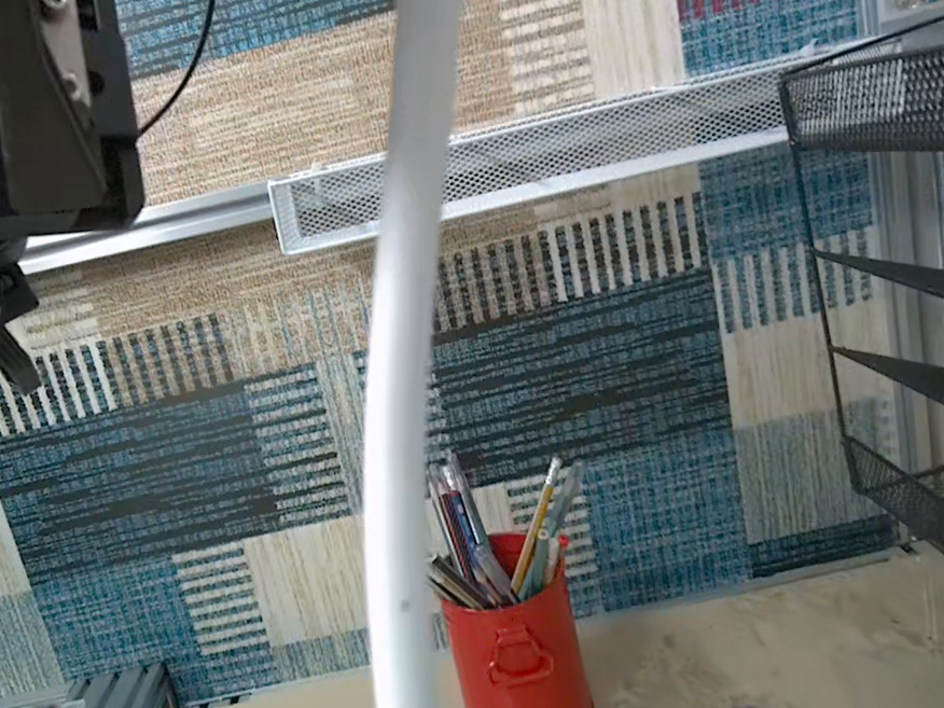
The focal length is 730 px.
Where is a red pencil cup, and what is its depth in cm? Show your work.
Location: (517, 644)
Endpoints: (459, 679), (580, 653)
Size in pixels = sqrt((580 - 459)^2 + (679 - 653)^2) = 124 px
Real size: about 8.5 cm
Depth = focal length * real size / size in pixels = 730 * 8.5 / 124 = 50.0 cm
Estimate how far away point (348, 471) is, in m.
0.676
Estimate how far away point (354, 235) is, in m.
0.540
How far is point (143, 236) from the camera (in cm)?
60.5
